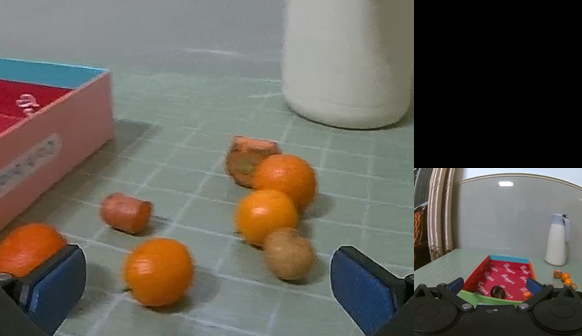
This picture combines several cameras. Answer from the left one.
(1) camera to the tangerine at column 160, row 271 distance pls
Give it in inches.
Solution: That's 8.0 inches.
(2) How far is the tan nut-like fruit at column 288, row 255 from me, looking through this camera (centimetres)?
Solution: It's about 22.0 centimetres away.
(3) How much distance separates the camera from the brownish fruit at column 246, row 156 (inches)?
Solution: 11.8 inches, roughly.
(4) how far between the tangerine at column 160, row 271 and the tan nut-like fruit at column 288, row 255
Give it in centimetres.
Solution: approx 6.2 centimetres
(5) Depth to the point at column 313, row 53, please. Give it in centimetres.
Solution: Somewhere near 38.4 centimetres.
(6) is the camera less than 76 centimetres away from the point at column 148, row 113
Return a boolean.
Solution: True
